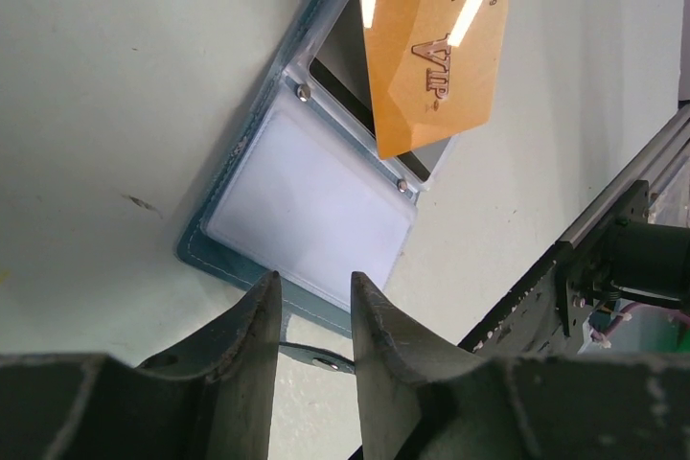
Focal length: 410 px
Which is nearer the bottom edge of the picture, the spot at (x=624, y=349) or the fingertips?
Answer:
the spot at (x=624, y=349)
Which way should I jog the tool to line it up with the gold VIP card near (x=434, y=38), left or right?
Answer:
right
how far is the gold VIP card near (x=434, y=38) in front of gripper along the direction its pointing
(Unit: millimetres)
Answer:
approximately 67 mm
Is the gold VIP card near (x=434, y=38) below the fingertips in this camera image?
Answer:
no
